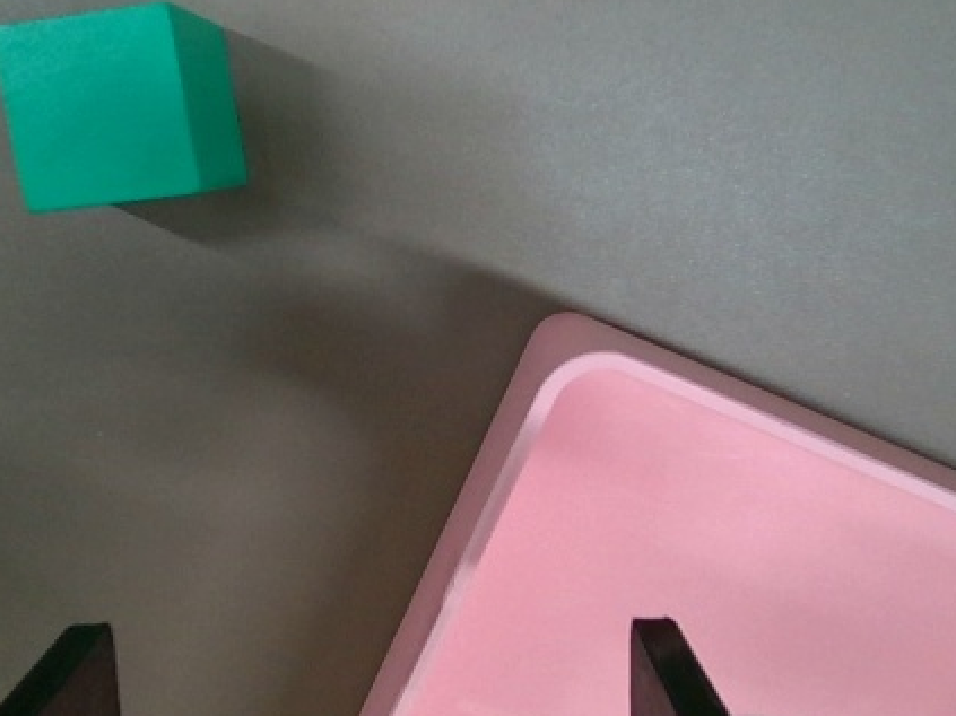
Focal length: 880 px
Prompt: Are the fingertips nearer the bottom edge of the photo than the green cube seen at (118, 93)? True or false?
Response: True.

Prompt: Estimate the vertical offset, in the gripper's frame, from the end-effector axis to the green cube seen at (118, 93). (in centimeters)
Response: 10.9 centimeters up.

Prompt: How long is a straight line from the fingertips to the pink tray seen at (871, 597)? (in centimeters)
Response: Approximately 20.1 centimeters.

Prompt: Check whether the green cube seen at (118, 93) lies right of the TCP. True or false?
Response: False

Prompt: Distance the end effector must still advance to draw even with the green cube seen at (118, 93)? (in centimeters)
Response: Approx. 7.1 centimeters.

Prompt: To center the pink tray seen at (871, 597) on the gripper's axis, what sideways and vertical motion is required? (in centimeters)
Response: 15.7 centimeters right and 4.7 centimeters down.

